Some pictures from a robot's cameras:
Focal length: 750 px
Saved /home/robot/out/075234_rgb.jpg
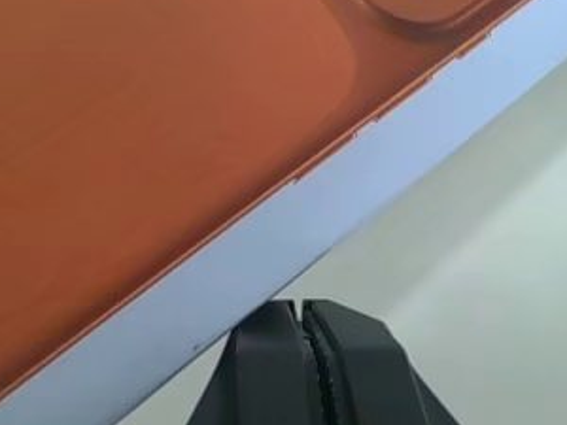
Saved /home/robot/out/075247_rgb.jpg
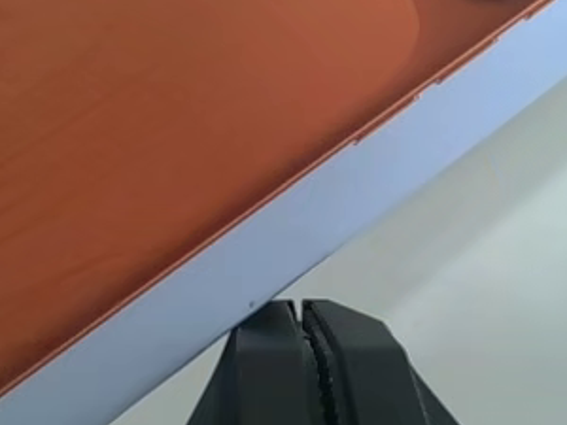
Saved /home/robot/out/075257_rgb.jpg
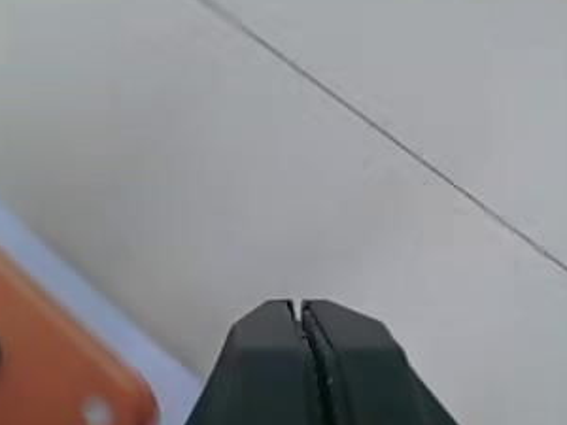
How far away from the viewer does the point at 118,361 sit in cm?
~18.5 centimetres.

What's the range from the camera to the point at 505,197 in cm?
~28.2 centimetres.

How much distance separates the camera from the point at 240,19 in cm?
~31.1 centimetres.

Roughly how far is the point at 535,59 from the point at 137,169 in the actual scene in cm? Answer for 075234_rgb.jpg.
~5.9 centimetres.

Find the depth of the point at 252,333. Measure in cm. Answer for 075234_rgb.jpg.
~8.2 centimetres.

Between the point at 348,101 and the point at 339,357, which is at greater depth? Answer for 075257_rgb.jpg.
The point at 348,101.

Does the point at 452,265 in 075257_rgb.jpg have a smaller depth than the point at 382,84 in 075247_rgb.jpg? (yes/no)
No.

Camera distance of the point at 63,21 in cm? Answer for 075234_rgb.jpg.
~10.1 centimetres.

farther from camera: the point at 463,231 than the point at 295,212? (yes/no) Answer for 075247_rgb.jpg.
Yes.

